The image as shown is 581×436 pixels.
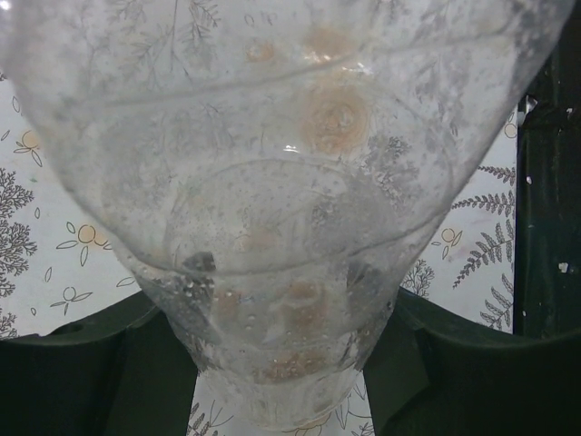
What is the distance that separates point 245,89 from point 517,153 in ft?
0.535

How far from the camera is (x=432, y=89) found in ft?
0.688

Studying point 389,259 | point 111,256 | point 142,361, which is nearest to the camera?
point 142,361

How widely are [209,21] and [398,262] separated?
6.97 inches

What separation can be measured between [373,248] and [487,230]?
6.2cm

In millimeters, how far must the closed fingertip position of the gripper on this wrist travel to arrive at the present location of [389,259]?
85

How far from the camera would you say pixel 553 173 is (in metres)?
0.205

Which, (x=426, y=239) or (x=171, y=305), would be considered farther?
(x=426, y=239)

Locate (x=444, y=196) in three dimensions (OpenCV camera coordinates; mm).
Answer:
(98, -15, 216)

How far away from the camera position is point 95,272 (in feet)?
0.600

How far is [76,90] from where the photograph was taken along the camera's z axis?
0.640ft

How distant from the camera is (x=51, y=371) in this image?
0.049m

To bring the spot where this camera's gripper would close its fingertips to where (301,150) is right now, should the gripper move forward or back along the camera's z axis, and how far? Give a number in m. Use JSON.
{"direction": "forward", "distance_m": 0.048}

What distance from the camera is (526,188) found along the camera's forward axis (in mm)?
204

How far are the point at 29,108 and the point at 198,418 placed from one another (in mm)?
188

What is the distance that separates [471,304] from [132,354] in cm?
17.7

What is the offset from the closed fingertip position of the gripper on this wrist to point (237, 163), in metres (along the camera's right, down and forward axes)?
(-0.025, -0.050, 0.052)

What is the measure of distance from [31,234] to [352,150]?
178 millimetres

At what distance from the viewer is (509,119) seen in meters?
0.205

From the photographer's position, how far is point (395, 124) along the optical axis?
8.00 inches

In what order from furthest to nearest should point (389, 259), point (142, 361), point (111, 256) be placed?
point (389, 259)
point (111, 256)
point (142, 361)

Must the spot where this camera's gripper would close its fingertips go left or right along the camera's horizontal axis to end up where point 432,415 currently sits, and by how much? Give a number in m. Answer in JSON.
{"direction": "right", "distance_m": 0.031}

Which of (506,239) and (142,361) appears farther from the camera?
(506,239)

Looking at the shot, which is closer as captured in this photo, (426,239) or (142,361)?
(142,361)

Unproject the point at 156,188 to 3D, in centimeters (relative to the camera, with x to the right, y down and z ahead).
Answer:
(-7.3, -1.9, 20.4)

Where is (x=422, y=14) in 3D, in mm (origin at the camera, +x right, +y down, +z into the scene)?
(83, -124, 211)

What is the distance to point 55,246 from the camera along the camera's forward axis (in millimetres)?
184
